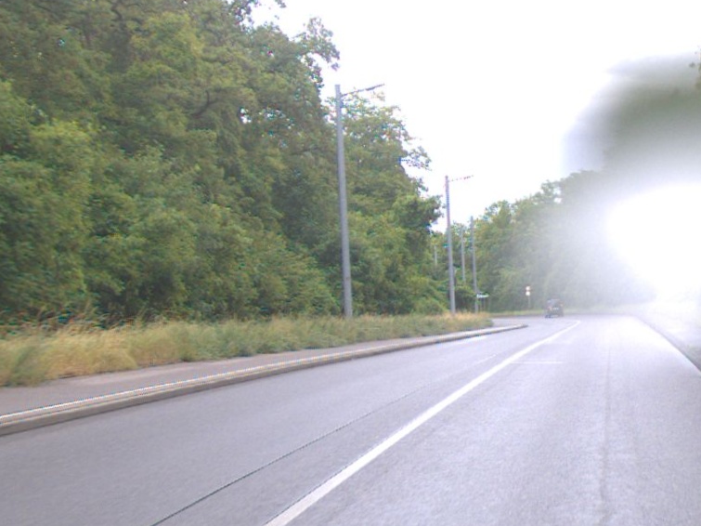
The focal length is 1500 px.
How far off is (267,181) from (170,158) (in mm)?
14710

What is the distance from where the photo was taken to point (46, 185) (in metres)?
31.9

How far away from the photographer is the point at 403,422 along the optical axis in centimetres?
1676

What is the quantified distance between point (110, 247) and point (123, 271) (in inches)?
26.6

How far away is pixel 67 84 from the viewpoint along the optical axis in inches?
1600

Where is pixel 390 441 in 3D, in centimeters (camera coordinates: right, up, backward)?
(38, -164, -1443)

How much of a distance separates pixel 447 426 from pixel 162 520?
6744 millimetres

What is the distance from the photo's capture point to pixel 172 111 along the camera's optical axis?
2163 inches

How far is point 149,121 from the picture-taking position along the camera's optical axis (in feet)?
168

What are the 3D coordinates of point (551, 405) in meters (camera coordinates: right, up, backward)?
(2.49, -1.68, -18.48)

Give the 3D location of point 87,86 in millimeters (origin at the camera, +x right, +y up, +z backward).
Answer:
(-7643, 4945, -45632)

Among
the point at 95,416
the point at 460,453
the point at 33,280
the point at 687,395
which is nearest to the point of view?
the point at 460,453

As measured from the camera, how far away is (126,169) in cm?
4340

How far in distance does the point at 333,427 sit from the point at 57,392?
628 cm

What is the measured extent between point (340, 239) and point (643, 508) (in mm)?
59411

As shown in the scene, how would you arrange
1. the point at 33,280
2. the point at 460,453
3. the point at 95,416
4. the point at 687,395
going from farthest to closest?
the point at 33,280
the point at 687,395
the point at 95,416
the point at 460,453

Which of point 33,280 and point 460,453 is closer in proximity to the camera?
point 460,453

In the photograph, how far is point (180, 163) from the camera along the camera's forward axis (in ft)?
167

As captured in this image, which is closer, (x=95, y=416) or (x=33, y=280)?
(x=95, y=416)

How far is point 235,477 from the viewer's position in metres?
11.8

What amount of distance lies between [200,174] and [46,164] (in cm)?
2158

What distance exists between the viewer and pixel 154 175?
1691 inches
